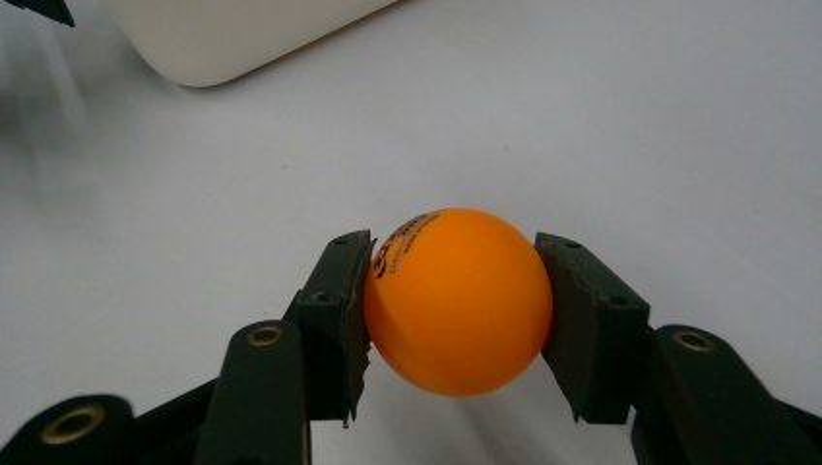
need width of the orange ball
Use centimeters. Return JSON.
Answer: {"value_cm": 3.6}
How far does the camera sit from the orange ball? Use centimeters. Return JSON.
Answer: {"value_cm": 7.5}
